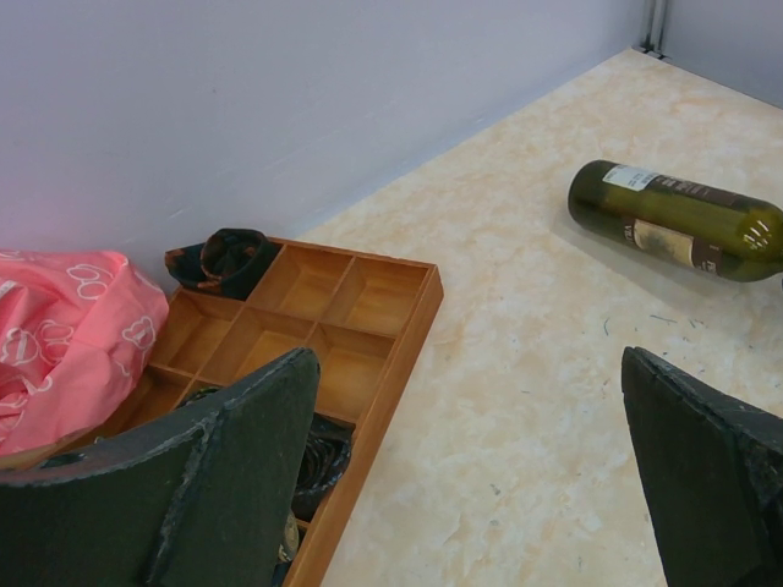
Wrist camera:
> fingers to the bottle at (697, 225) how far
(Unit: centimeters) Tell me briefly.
About 38.4 centimeters from the bottle at (697, 225).
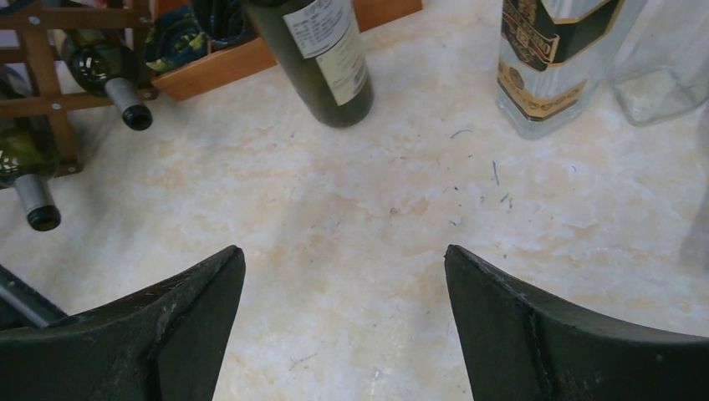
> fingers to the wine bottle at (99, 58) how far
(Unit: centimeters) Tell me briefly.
About 44.0 centimeters from the wine bottle at (99, 58).
